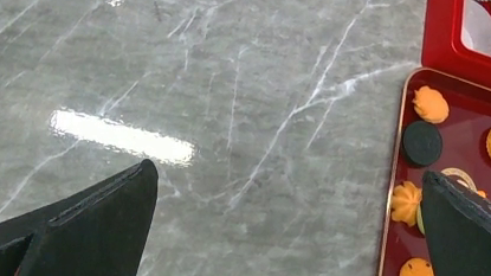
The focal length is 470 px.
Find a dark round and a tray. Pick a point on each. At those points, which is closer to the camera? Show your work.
Dark round: pixel (421, 138), depth ≈ 45.7 cm
Tray: pixel (477, 107), depth ≈ 50.5 cm
Comparison: 45.7 < 50.5
Closer: dark round
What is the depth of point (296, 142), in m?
0.432
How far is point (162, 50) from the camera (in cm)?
41.2
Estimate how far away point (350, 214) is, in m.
0.433
